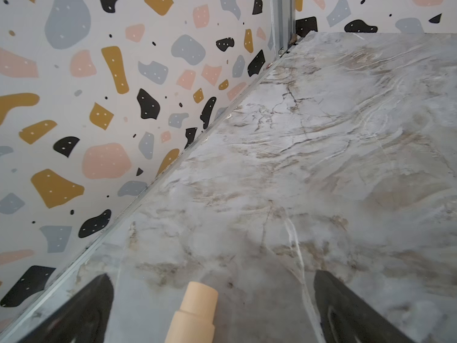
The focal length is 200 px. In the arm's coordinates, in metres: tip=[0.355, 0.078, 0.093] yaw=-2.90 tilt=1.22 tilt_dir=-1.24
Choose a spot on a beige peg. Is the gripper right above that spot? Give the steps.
Beige peg: at (197, 313)
Going straight down, the gripper lands at: (239, 321)
Gap right in the picture ≈ -0.027 m
Gap up in the picture ≈ 0.004 m
Picture right, in the arm's axes = (cos(yaw), sin(yaw)) = (cos(-2.90), sin(-2.90)) = (-0.971, -0.239)
Picture up, in the arm's axes = (-sin(yaw), cos(yaw)) = (0.239, -0.971)
Move = gap right × picture right + gap up × picture up = -0.027 × (-0.971, -0.239) + 0.004 × (0.239, -0.971) = (0.027, 0.003) m
Target = tip + move = (0.355, 0.078) + (0.027, 0.003) = (0.382, 0.081) m
Length of the move = √(0.027² + 0.003²) = 0.027 m
Lined up (within 0.02 m)? 0.027 ≥ 0.02, so no
